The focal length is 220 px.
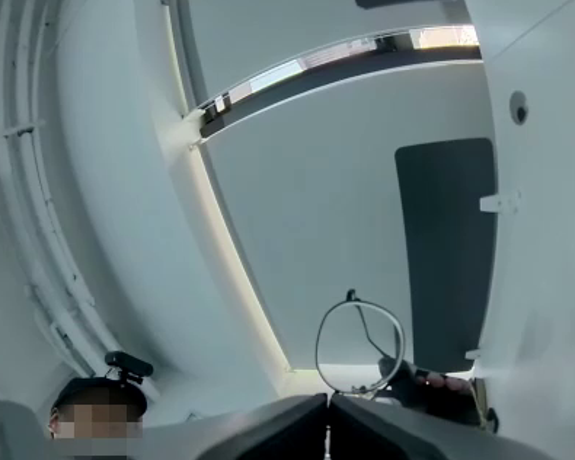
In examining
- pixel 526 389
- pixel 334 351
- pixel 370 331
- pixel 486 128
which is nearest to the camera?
pixel 526 389

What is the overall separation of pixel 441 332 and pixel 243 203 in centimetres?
88.3

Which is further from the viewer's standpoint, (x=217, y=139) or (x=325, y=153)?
(x=217, y=139)

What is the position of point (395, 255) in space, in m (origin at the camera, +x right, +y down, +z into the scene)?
(0.371, 0.078, 0.700)

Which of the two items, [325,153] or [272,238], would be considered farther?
[272,238]

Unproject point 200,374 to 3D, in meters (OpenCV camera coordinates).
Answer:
(-0.660, 0.971, 1.316)

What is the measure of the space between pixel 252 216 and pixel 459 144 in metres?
0.727

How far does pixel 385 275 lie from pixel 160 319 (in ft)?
4.368

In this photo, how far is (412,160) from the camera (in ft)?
1.556

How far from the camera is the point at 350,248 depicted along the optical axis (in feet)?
2.508

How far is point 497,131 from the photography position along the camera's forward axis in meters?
0.379

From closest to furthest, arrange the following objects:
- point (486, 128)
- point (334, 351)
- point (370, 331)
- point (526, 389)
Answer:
1. point (526, 389)
2. point (486, 128)
3. point (370, 331)
4. point (334, 351)

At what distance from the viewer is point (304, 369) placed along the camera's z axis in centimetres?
105.0

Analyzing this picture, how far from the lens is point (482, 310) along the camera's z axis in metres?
0.491

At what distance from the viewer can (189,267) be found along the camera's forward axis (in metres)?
0.951

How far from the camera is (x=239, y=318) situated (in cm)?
96.1

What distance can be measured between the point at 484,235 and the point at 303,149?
1.995 feet

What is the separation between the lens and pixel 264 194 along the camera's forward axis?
2.795ft

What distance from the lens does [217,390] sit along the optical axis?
1.159m

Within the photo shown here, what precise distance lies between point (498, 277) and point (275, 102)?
0.891 metres

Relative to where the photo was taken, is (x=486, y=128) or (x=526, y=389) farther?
(x=486, y=128)

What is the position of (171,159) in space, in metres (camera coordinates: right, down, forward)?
(-0.453, -0.284, 0.848)

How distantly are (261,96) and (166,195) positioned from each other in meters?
0.518
